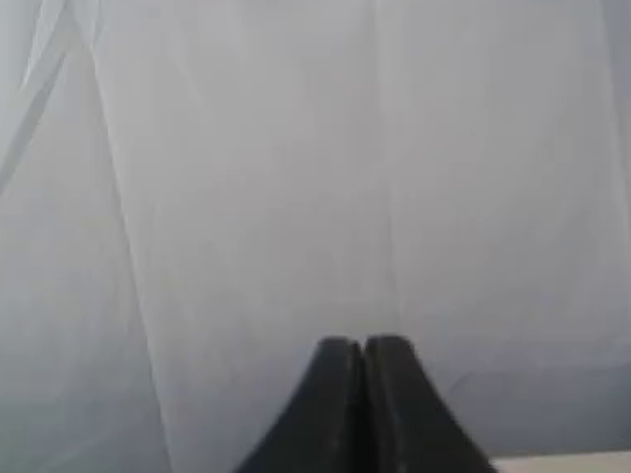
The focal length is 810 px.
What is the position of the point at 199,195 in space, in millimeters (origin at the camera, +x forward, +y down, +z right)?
(740, -38, -105)

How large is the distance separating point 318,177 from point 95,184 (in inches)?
7.93

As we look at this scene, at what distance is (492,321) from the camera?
75.9cm

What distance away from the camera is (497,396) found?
78.4 centimetres

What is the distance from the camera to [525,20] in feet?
2.147

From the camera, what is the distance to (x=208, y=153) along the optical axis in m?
0.724

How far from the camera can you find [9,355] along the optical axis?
811 mm

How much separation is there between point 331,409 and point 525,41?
621mm

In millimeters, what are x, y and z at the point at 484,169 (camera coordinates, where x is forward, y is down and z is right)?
(707, -60, 150)

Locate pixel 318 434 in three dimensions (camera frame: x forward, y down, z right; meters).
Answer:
(0.089, 0.021, 0.000)

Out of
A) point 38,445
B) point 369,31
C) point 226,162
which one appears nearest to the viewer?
point 369,31

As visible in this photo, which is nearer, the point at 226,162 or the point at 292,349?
the point at 226,162

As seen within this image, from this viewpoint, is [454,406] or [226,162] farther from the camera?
[454,406]

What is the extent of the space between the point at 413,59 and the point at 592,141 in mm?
173

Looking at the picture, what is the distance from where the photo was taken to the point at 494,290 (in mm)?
748

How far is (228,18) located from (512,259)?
33.2 centimetres

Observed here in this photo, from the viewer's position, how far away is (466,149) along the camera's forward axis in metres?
0.702

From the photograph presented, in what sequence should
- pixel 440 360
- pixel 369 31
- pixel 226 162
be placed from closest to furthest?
pixel 369 31 < pixel 226 162 < pixel 440 360

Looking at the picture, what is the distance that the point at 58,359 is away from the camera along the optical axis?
80.9cm

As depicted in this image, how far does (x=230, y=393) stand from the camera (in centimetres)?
80.7

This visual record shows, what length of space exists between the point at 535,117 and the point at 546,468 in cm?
29.3

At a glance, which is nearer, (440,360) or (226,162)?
(226,162)

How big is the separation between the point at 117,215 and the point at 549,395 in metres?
0.442
